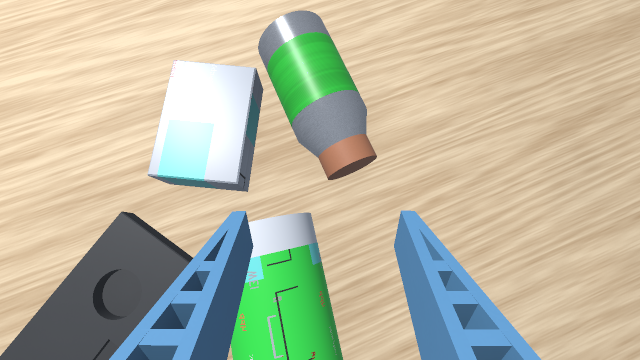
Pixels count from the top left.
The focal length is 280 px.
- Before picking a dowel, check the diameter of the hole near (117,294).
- 26 mm
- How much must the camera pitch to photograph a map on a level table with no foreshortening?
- 12°
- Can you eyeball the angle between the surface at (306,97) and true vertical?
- 61°
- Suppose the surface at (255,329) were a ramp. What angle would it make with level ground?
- 19°
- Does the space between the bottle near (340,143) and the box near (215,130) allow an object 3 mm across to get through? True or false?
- True
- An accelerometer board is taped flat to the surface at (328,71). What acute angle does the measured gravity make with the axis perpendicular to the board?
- 16°
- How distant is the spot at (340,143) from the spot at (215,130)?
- 69 mm
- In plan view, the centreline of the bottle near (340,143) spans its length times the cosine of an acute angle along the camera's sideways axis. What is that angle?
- 66°
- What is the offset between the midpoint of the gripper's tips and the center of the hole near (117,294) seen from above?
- 112 mm
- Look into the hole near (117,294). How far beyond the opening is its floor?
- 7 mm
